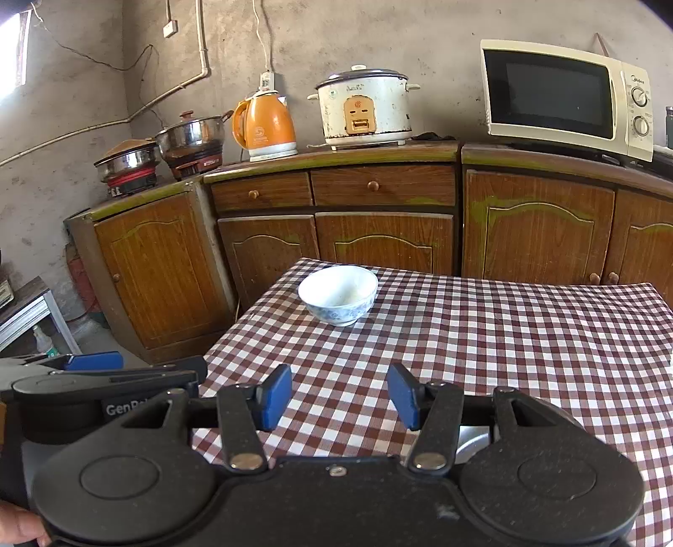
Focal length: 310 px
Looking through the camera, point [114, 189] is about 103.6 cm away.
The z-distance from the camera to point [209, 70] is 120.1 cm.
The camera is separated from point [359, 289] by 55.1 cm.
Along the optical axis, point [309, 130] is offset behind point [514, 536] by 116.6 cm.
